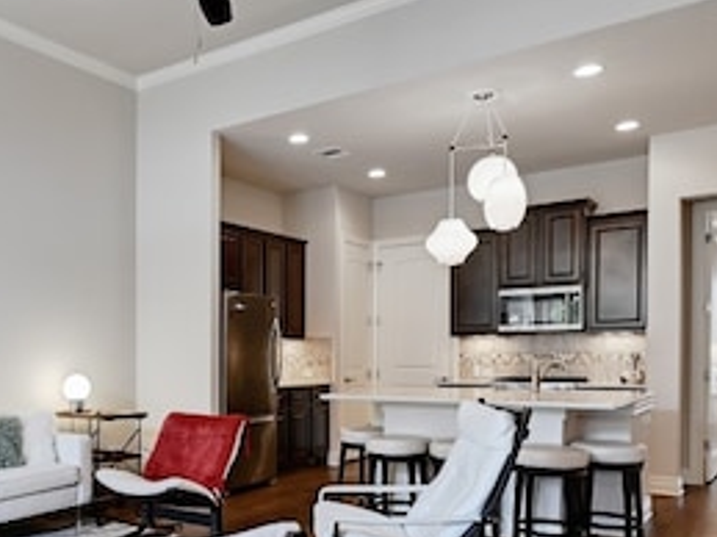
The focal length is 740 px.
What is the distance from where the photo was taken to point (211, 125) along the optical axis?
6164 millimetres

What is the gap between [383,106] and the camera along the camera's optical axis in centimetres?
582

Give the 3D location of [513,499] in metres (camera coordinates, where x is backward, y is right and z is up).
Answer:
(-5.16, 0.99, -1.59)

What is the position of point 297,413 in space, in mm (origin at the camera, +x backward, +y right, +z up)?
(-7760, -695, -1564)

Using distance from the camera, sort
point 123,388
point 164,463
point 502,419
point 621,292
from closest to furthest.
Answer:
point 502,419
point 164,463
point 123,388
point 621,292

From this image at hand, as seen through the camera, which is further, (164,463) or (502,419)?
(164,463)

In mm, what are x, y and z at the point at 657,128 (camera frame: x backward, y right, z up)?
(-6884, 2343, 1098)

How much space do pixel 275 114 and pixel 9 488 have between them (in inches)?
134

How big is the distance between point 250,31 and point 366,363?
4.35m

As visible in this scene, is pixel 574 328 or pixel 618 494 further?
pixel 574 328

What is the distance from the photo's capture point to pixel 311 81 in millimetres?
5686

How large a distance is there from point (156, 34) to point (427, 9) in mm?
2039

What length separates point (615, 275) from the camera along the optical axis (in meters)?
7.61

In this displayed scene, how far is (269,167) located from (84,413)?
3.21 meters

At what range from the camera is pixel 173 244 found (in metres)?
6.27

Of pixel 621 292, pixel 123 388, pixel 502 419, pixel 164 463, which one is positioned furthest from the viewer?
pixel 621 292

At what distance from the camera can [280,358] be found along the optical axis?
7.51 meters

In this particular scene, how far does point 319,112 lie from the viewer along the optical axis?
5.86m

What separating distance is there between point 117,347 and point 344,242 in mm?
3256

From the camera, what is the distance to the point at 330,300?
838 centimetres

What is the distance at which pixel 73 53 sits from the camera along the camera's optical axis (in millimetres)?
5883

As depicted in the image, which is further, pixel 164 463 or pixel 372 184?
pixel 372 184

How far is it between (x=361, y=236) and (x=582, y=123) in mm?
3034
